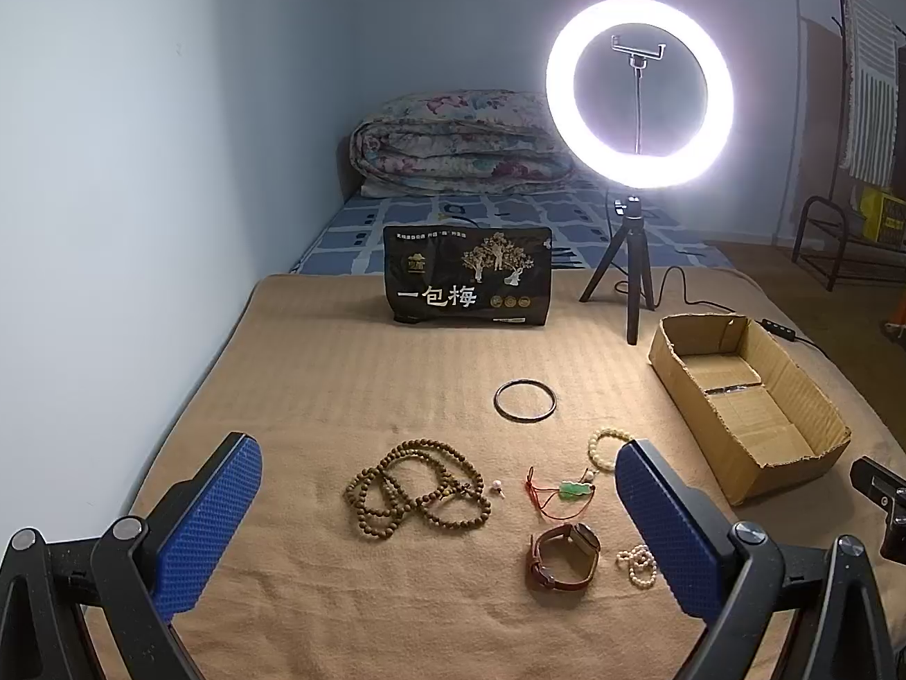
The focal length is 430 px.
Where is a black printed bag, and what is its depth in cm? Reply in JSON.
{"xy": [468, 276], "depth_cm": 59.9}
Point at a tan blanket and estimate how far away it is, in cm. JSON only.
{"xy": [364, 629], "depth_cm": 25.7}
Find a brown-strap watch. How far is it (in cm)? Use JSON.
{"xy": [563, 556], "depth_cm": 30.4}
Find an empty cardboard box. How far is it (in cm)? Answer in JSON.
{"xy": [773, 470], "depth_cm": 27.5}
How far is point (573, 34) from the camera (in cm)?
42.4
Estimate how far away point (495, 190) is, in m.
1.306
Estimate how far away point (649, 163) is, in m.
0.497
